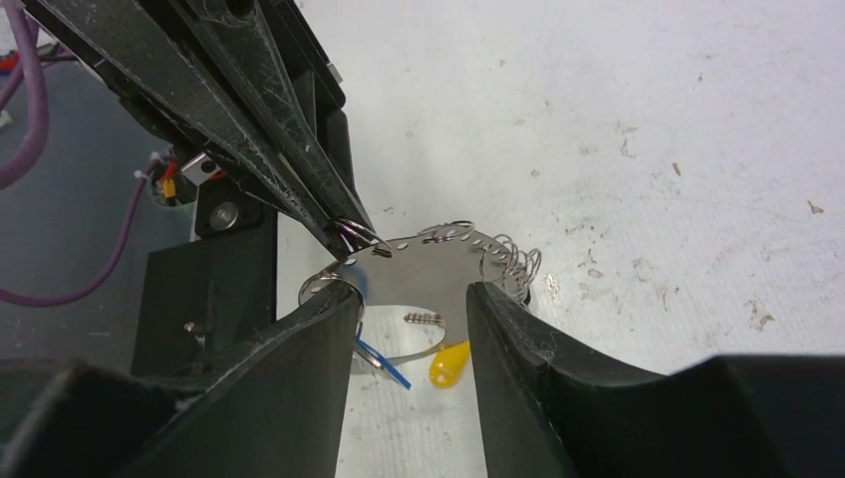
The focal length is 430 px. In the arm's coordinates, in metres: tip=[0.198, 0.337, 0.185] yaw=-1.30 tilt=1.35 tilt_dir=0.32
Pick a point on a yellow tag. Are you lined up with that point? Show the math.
Yellow tag: at (449, 358)
Going straight down, the gripper lands at: (472, 378)
Gap right in the image ≈ -0.016 m
Gap up in the image ≈ 0.014 m
Image right, in the arm's axes = (cos(yaw), sin(yaw)) = (cos(-1.30), sin(-1.30)) = (0.267, -0.964)
Image up, in the arm's axes = (-sin(yaw), cos(yaw)) = (0.964, 0.267)
Move = gap right × image right + gap up × image up = -0.016 × (0.267, -0.964) + 0.014 × (0.964, 0.267) = (0.009, 0.019) m
Target = tip + move = (0.198, 0.337) + (0.009, 0.019) = (0.207, 0.356) m
Distance to move = √(0.009² + 0.019²) = 0.021 m
Lined up (within 0.02 m)? 0.021 ≥ 0.02, so no
